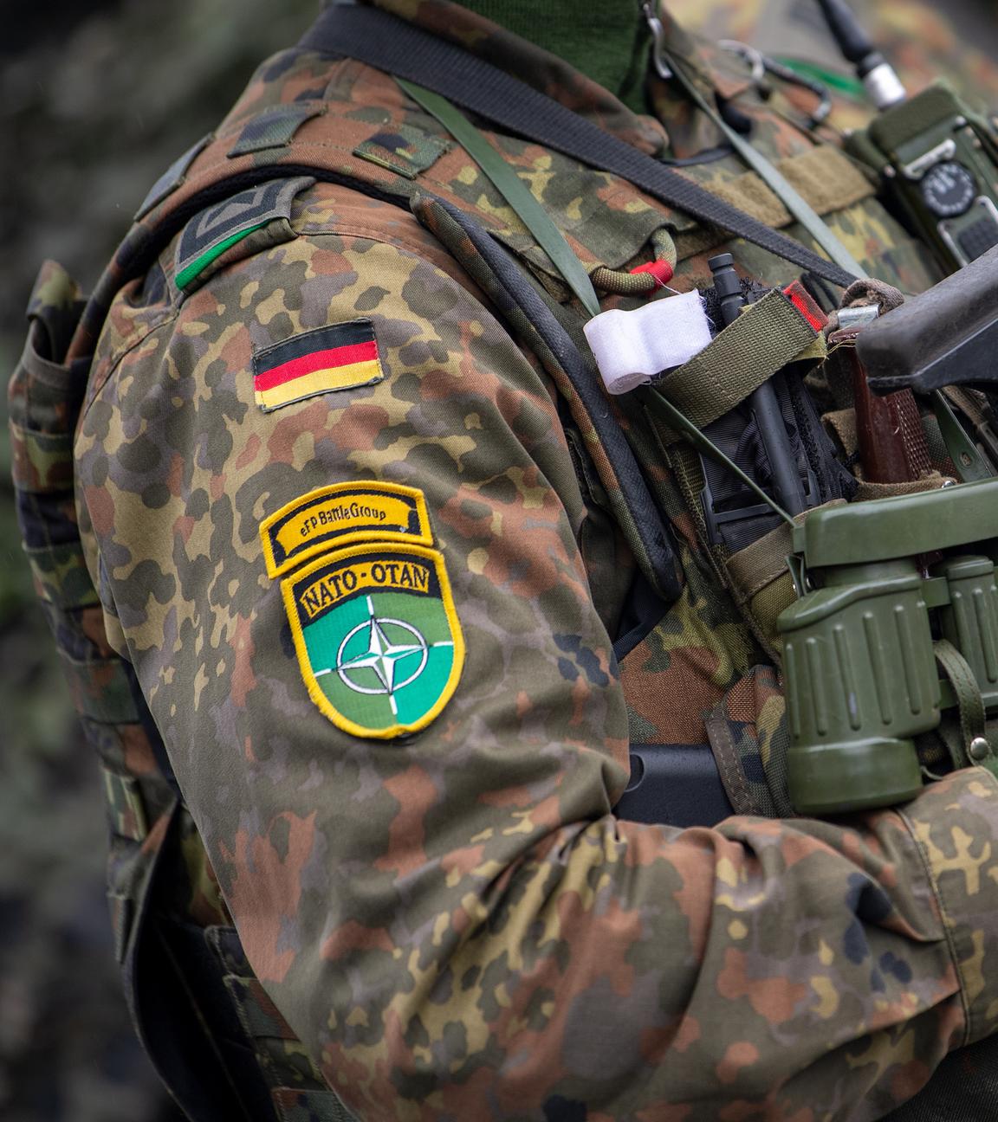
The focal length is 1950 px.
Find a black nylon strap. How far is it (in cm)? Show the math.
Pixel: (532, 117)
Opposite edges: (321, 14), (851, 279)
Apparent size = sqrt((851 - 321)**2 + (279 - 14)**2) = 593 px
True size ~ 25.6 cm
Depth = focal length * true size / apparent size = 1950 * 25.6 / 593 = 84.2 cm
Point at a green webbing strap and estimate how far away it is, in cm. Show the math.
Pixel: (509, 190)
Opposite edges: (399, 78), (598, 313)
Apparent size = sqrt((598 - 399)**2 + (313 - 78)**2) = 308 px
True size ~ 12.7 cm
Depth = focal length * true size / apparent size = 1950 * 12.7 / 308 = 80.4 cm
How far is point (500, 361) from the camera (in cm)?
73.6
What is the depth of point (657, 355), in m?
0.760
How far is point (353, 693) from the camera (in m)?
0.681
